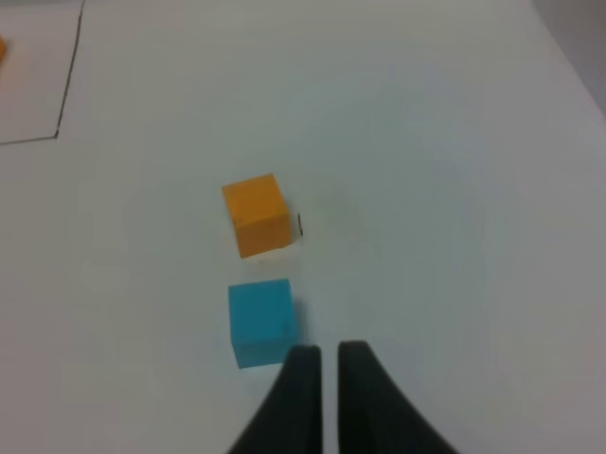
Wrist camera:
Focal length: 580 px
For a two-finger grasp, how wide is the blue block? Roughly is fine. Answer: Approximately 0.04 m.
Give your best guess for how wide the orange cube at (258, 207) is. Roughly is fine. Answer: Approximately 0.04 m.
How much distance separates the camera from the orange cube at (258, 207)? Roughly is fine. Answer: Approximately 0.40 m.
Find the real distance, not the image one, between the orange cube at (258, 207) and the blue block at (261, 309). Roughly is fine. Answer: Approximately 0.08 m.
